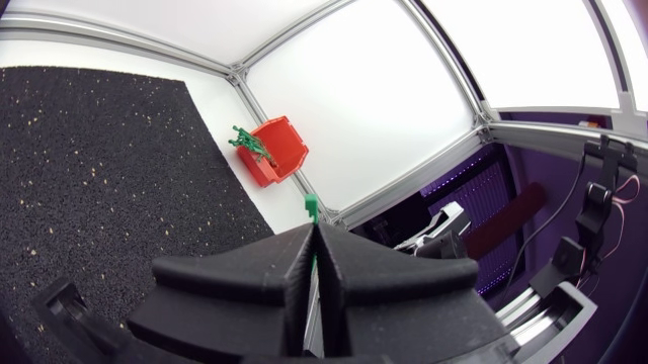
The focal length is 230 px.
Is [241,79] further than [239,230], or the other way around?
[241,79]

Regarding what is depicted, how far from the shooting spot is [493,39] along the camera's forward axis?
438 mm

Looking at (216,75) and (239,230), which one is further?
(216,75)

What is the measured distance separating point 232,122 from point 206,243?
430 millimetres

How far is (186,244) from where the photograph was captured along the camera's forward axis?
27.9 cm

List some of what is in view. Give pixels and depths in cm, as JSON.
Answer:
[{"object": "red box", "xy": [278, 151], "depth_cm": 75.3}]

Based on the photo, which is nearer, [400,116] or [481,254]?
[400,116]

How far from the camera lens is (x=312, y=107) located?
2.764 ft

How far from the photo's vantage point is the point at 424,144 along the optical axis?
80.2 cm

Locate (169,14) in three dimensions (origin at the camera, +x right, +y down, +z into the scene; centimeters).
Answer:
(-33.9, -35.3, 37.1)

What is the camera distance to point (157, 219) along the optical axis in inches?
9.97

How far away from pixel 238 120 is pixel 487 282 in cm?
364.3

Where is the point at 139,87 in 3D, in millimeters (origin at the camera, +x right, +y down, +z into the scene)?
(-333, -147, 324)

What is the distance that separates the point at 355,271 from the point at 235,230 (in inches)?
15.79

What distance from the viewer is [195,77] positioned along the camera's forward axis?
58.3 cm

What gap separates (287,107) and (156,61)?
0.517 meters

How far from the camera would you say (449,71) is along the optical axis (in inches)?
28.77

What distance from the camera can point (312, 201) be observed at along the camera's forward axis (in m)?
0.105
